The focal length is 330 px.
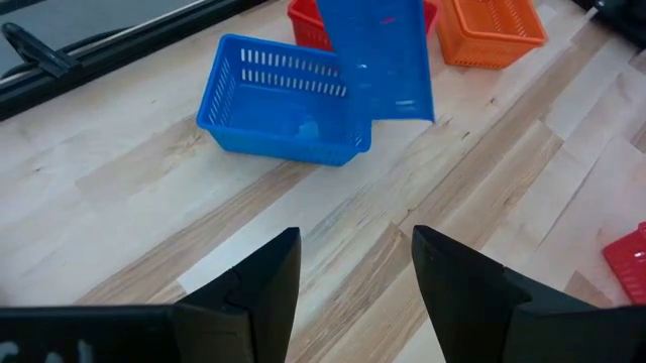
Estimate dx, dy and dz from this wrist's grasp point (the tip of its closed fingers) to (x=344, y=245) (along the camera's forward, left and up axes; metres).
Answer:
(0.207, -0.008, -0.039)

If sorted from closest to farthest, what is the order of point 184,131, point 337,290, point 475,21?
1. point 337,290
2. point 184,131
3. point 475,21

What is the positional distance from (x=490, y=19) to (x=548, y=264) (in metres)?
0.365

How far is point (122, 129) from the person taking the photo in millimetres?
328

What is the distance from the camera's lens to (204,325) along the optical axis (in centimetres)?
4.2

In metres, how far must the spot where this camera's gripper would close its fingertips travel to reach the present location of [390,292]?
0.217

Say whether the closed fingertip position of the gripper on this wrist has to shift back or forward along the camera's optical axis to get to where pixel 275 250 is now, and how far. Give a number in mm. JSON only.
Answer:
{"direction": "back", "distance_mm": 24}

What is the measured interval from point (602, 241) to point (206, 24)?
1.763ft

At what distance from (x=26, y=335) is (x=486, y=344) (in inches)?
2.91

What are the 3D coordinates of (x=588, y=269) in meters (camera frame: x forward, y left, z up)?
(0.353, -0.288, -0.093)

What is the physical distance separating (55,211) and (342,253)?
262 mm

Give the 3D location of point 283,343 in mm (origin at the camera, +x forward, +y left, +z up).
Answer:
(83, 11, -40)

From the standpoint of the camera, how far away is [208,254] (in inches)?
11.50

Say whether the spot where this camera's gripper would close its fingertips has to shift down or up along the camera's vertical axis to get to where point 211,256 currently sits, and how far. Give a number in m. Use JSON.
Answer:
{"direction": "down", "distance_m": 0.045}

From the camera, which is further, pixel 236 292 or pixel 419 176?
pixel 419 176

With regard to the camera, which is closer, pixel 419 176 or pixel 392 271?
pixel 392 271

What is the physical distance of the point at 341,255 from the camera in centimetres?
31.2

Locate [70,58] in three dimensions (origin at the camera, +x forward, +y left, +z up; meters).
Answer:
(0.323, 0.256, 0.126)

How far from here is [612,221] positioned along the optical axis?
0.388 metres

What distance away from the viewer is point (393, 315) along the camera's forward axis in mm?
296

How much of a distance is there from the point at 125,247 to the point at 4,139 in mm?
163

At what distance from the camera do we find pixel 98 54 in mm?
343

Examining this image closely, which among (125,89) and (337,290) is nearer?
(337,290)

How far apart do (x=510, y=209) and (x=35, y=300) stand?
0.459 m

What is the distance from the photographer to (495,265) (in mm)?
75

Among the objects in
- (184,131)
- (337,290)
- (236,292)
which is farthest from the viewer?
(184,131)

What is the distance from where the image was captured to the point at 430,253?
9.0 cm
